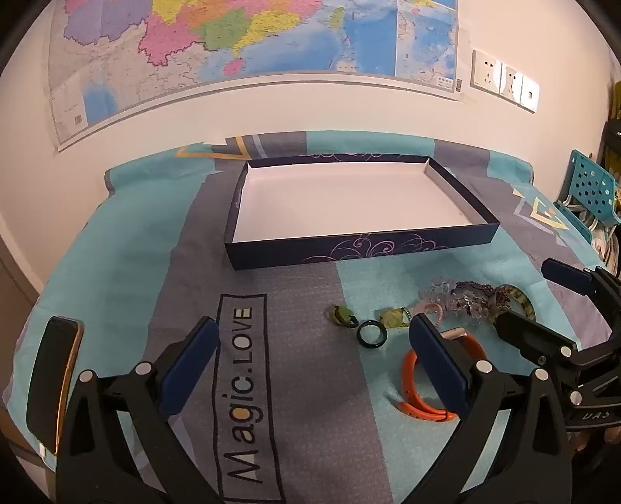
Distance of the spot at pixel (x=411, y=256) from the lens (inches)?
8.7 in

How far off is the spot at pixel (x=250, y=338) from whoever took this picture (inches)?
6.3 in

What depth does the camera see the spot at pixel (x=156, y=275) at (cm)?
20.2 cm

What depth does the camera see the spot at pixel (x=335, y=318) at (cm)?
17.3 cm

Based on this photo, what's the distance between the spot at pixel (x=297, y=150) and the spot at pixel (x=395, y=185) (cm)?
18.0 cm

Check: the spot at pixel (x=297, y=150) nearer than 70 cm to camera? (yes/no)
yes

